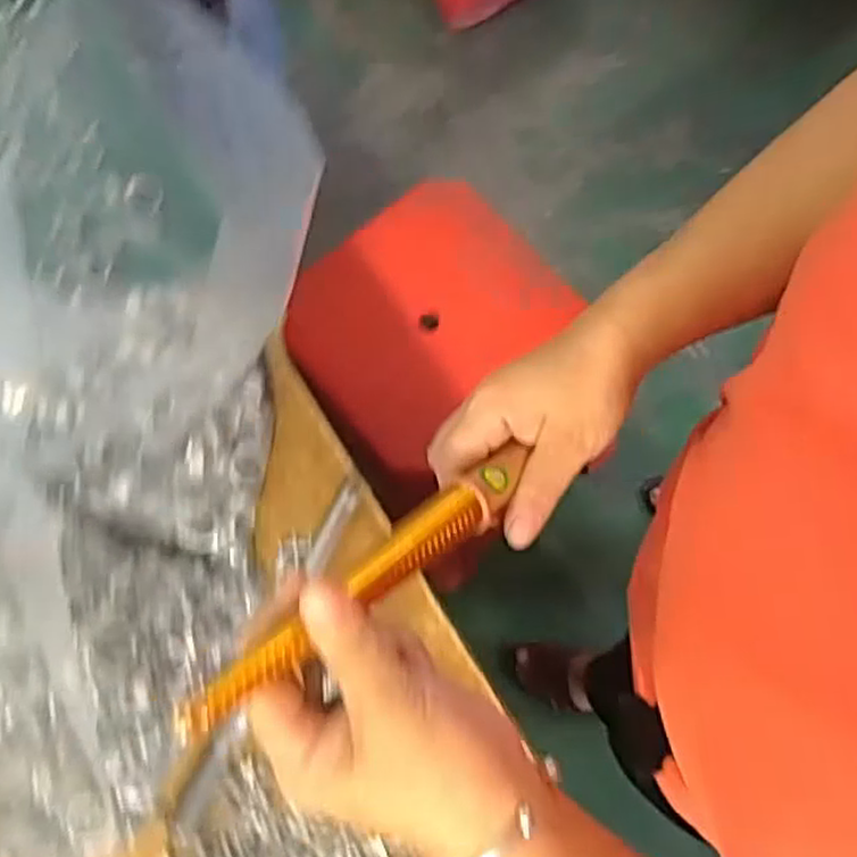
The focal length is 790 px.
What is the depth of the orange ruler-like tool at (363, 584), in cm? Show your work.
Opposite edges: (178, 719), (525, 465)
Physical size across the line of sight ≈ 17.1 cm
Apparent size = √((525 − 178)² + (719 − 465)²) = 430 px
Depth = focal length × physical size ÷ apparent size = 790 × 17.1 ÷ 430 = 31.4 cm
